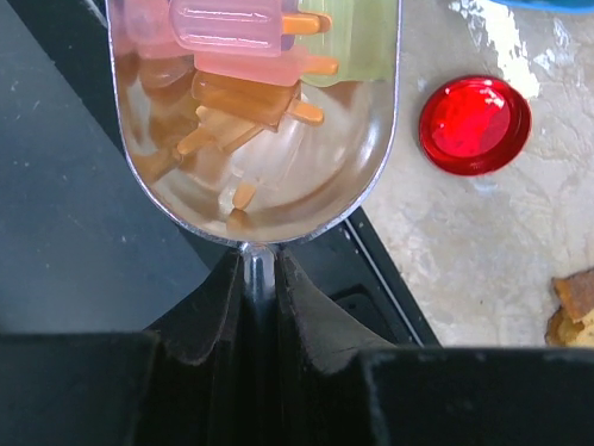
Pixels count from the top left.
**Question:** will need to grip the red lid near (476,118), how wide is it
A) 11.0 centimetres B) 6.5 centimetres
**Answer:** B) 6.5 centimetres

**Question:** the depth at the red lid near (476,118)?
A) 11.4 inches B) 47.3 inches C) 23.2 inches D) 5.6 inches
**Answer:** A) 11.4 inches

